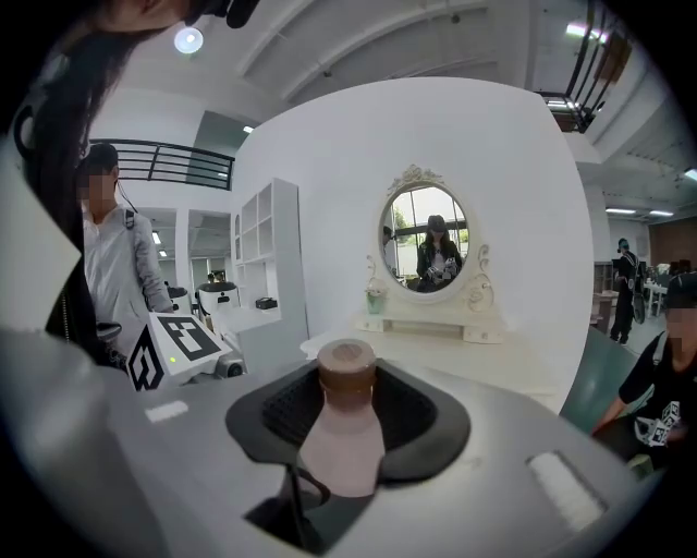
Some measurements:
[INFO] distance from camera to the point at (419, 135): 67.5 cm
[INFO] the point at (408, 280) z distance from camera: 83.6 cm
[INFO] range delta the point at (322, 220) minus the point at (440, 147): 53.9 cm
[INFO] viewer distance to the point at (318, 365): 9.2 cm
[INFO] depth at the point at (462, 233): 65.7 cm
[INFO] the point at (274, 179) distance to camera: 115.1 cm
[INFO] est. distance the point at (322, 220) to the point at (318, 365): 119.3 cm
[INFO] est. distance the point at (274, 179) to the point at (419, 135): 108.9 cm
